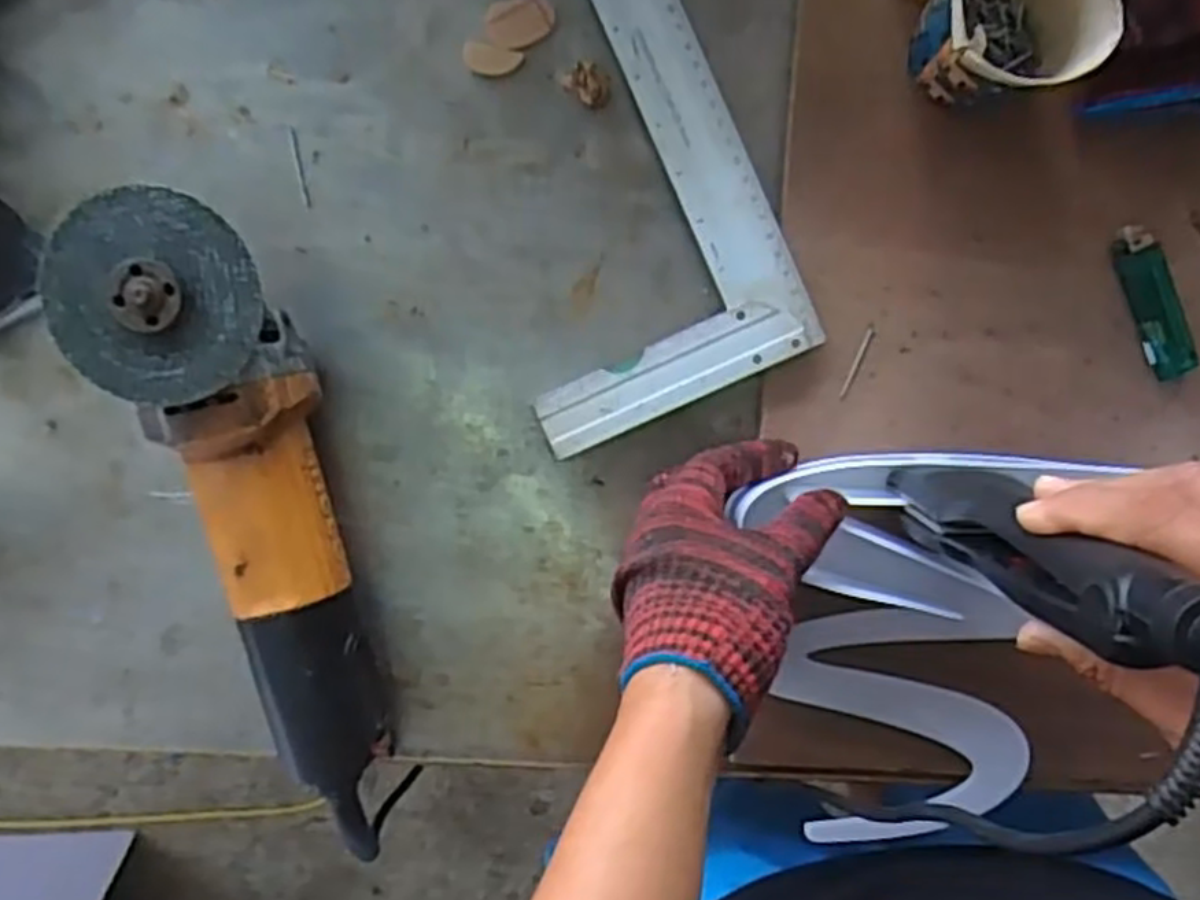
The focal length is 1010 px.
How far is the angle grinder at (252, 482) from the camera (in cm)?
48.9
